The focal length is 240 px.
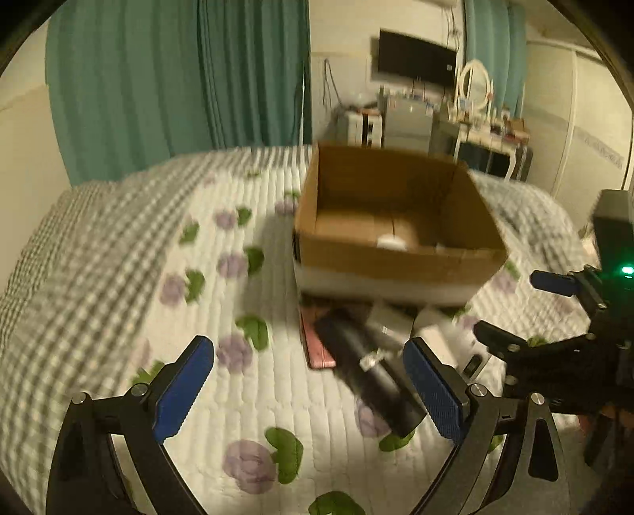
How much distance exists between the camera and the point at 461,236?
28.6 centimetres

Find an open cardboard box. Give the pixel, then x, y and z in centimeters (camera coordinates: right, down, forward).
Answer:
(400, 262), at (8.2, -0.8, 20.4)

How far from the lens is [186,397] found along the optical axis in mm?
73

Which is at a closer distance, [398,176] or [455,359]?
[455,359]

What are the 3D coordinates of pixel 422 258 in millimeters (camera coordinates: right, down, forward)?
(101, -11, 198)

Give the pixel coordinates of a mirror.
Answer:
(476, 119)

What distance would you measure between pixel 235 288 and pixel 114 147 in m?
1.16

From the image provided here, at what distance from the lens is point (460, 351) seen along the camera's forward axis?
0.643 ft

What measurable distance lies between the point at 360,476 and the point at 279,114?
7.580 ft

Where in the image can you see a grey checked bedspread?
(79,258)

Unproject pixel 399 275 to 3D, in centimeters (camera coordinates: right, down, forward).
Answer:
(8.6, 0.4, 21.8)

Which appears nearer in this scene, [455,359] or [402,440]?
[402,440]

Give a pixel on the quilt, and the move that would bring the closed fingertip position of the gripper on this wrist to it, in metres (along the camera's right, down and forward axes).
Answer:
(238, 396), offset (-0.062, 0.079, 0.063)

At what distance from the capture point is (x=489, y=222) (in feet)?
0.71

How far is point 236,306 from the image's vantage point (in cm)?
26.6

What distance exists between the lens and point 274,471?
144mm

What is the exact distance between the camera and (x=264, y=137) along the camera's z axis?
1947 millimetres

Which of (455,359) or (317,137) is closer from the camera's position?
(455,359)

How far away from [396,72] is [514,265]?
81.66 inches

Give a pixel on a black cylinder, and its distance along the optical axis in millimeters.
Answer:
(369,369), 208 millimeters

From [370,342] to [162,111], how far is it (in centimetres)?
165.3

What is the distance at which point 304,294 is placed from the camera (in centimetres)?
27.7
